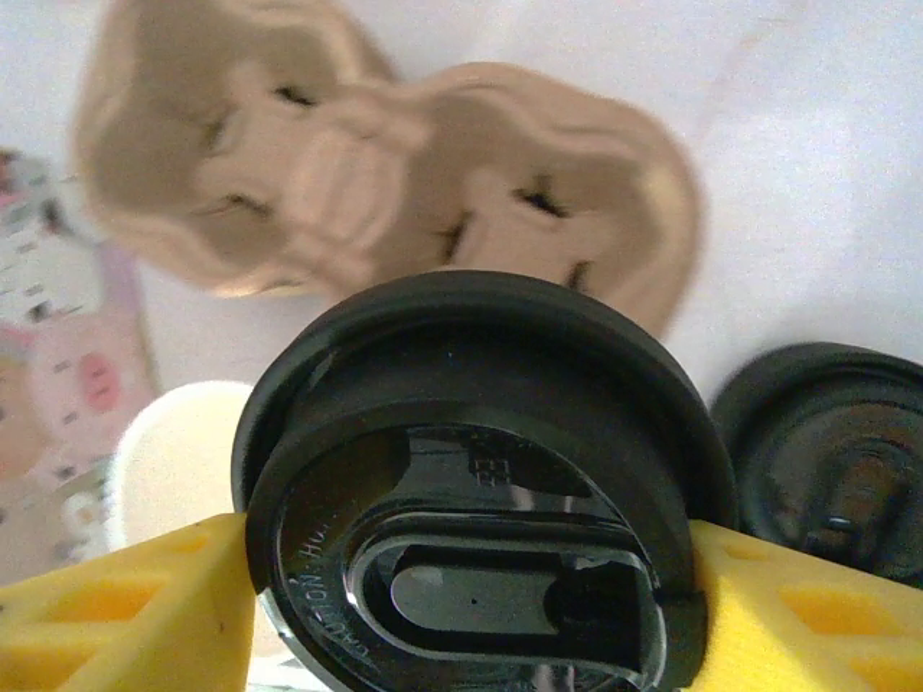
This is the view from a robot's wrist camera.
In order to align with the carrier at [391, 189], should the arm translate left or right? left
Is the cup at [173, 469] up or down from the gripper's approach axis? down
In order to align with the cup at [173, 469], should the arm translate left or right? left
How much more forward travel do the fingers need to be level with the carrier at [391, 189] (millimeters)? 113 mm
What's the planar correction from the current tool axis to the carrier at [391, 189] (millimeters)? left: 24 mm, up: 36 mm
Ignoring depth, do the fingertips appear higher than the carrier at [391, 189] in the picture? no
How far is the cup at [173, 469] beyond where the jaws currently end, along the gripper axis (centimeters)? 7.4 cm
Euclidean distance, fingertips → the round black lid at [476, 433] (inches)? 1.2 in
